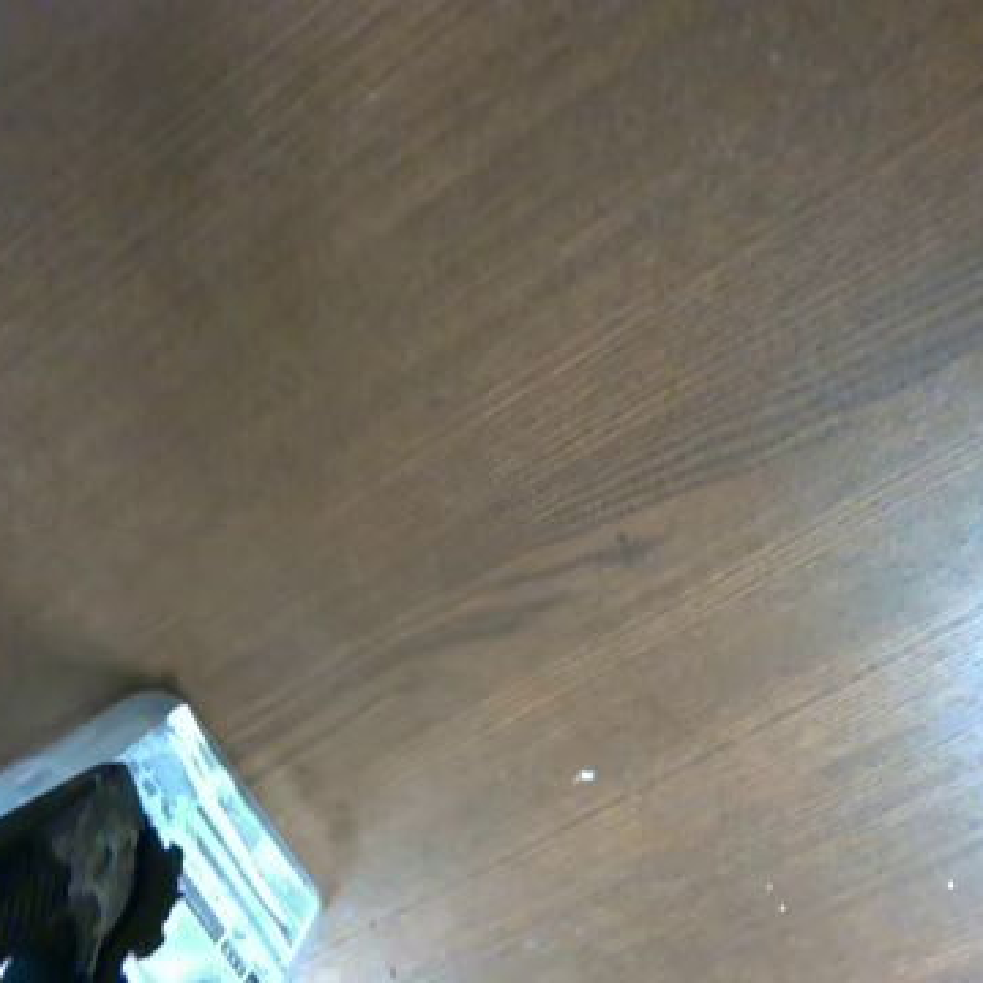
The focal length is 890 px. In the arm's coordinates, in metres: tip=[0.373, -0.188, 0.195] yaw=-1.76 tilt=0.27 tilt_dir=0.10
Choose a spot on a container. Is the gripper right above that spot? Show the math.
Container: pixel (225, 831)
Spot straight below the gripper: (621, 492)
Offset right in the image ≈ -0.133 m
Offset up in the image ≈ -0.117 m
Image right, in the arm's axes = (cos(yaw), sin(yaw)) = (cos(-1.76), sin(-1.76)) = (-0.188, -0.982)
Image up, in the arm's axes = (-sin(yaw), cos(yaw)) = (0.982, -0.188)
Move = offset right × image right + offset up × image up = -0.133 × (-0.188, -0.982) + (-0.117) × (0.982, -0.188) = (-0.090, 0.153) m
Goal = tip + move = (0.373, -0.188) + (-0.090, 0.153) = (0.283, -0.035) m
Length of the move = √((-0.090)² + 0.153²) = 0.178 m
Lined up (within 0.02 m)? 0.178 ≥ 0.02, so no
